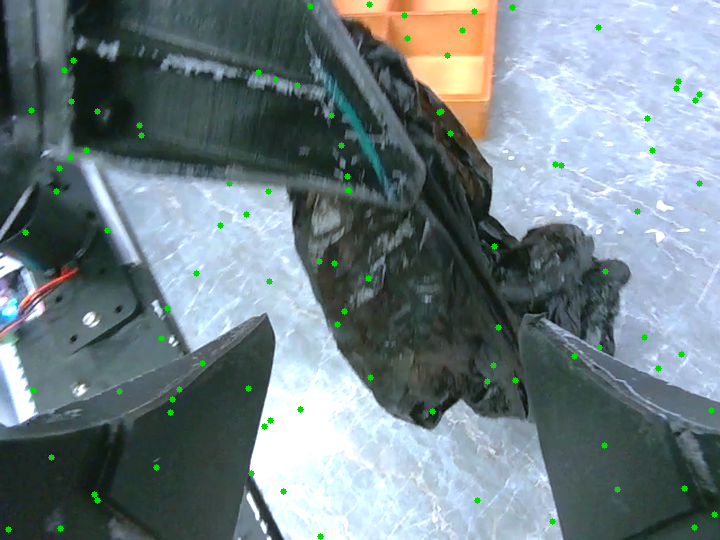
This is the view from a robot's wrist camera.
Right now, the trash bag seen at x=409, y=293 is 12 millimeters from the gripper tips.
